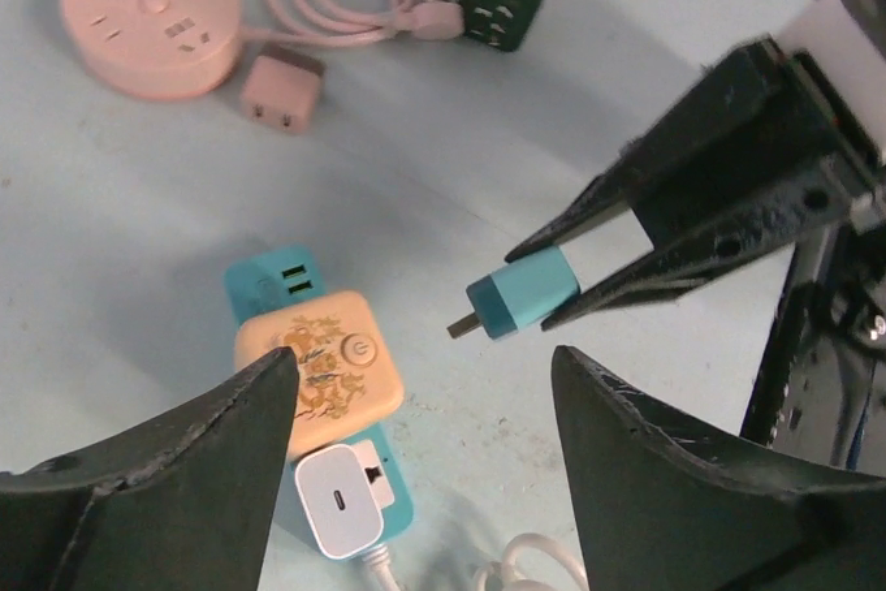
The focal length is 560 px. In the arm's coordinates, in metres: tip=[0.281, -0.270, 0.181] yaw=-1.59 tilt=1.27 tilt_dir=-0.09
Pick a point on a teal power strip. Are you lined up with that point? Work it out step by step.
Teal power strip: pixel (273, 281)
Where the gripper would land if lowered vertically: (382, 410)
Gap right in the image ≈ -0.052 m
Gap up in the image ≈ 0.075 m
Image right, in the arm's axes = (cos(yaw), sin(yaw)) = (cos(-1.59), sin(-1.59)) = (-0.019, -1.000)
Image up, in the arm's axes = (-sin(yaw), cos(yaw)) = (1.000, -0.019)
Move = gap right · image right + gap up · image up = -0.052 · (-0.019, -1.000) + 0.075 · (1.000, -0.019) = (0.076, 0.051) m
Target = tip + move = (0.281, -0.270) + (0.076, 0.051) = (0.357, -0.219) m
Length of the move = √(0.076² + 0.051²) = 0.092 m
Lined up (within 0.02 m)? 0.092 ≥ 0.02, so no
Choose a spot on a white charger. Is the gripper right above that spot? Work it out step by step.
White charger: pixel (342, 509)
Where the gripper would land if lowered vertically: (382, 410)
Gap right in the image ≈ -0.013 m
Gap up in the image ≈ -0.037 m
Image right, in the arm's axes = (cos(yaw), sin(yaw)) = (cos(-1.59), sin(-1.59)) = (-0.019, -1.000)
Image up, in the arm's axes = (-sin(yaw), cos(yaw)) = (1.000, -0.019)
Move = gap right · image right + gap up · image up = -0.013 · (-0.019, -1.000) + (-0.037) · (1.000, -0.019) = (-0.037, 0.014) m
Target = tip + move = (0.281, -0.270) + (-0.037, 0.014) = (0.244, -0.256) m
Length of the move = √((-0.037)² + 0.014²) = 0.040 m
Lined up (within 0.02 m)? 0.040 ≥ 0.02, so no
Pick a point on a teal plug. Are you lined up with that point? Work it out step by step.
Teal plug: pixel (515, 296)
Where the gripper would land if lowered vertically: (382, 410)
Gap right in the image ≈ 0.052 m
Gap up in the image ≈ 0.046 m
Image right, in the arm's axes = (cos(yaw), sin(yaw)) = (cos(-1.59), sin(-1.59)) = (-0.019, -1.000)
Image up, in the arm's axes = (-sin(yaw), cos(yaw)) = (1.000, -0.019)
Move = gap right · image right + gap up · image up = 0.052 · (-0.019, -1.000) + 0.046 · (1.000, -0.019) = (0.045, -0.053) m
Target = tip + move = (0.281, -0.270) + (0.045, -0.053) = (0.326, -0.323) m
Length of the move = √(0.045² + (-0.053)²) = 0.070 m
Lined up (within 0.02 m)? 0.070 ≥ 0.02, so no
